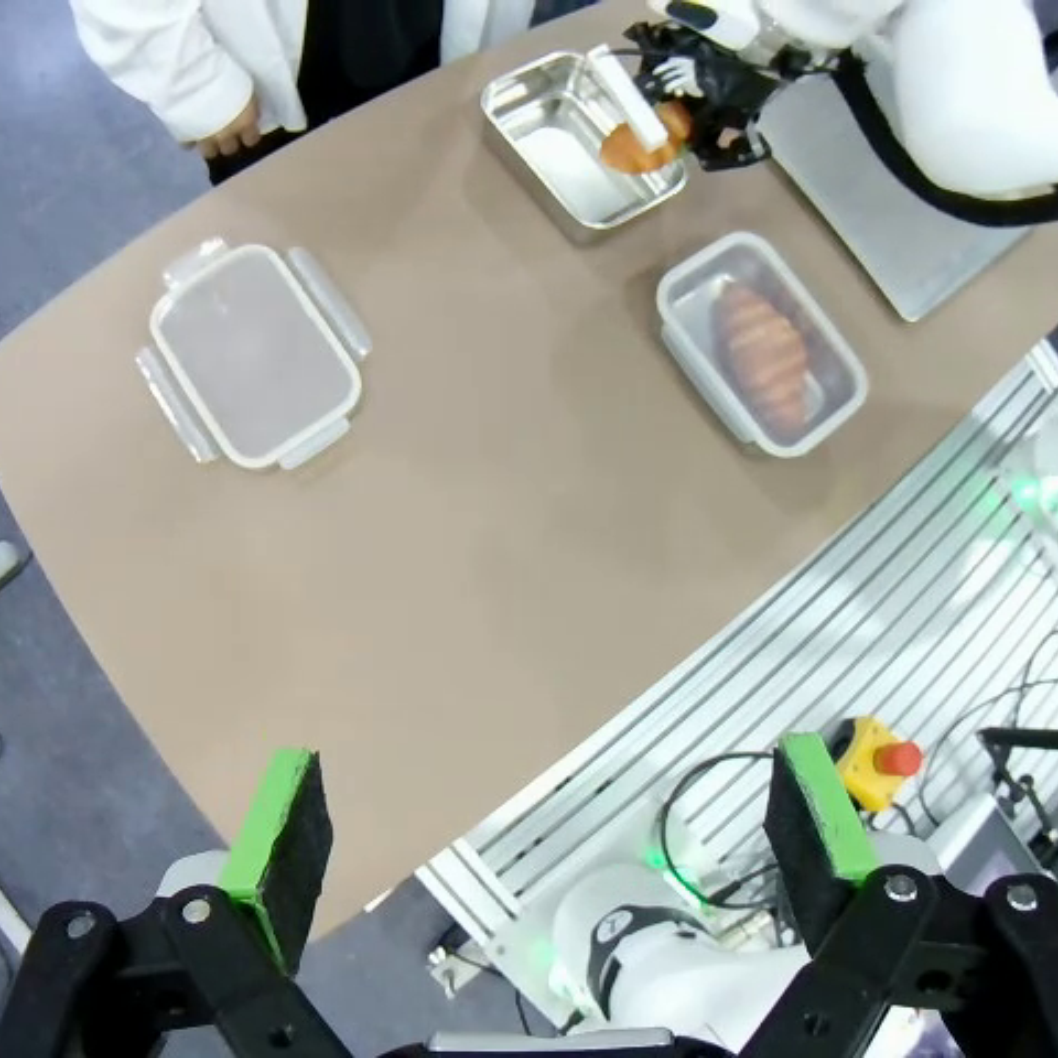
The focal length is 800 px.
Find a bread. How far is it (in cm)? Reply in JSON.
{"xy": [765, 353], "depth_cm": 67.6}
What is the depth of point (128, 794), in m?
1.371
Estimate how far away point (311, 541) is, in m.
0.631
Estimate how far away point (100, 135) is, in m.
1.536
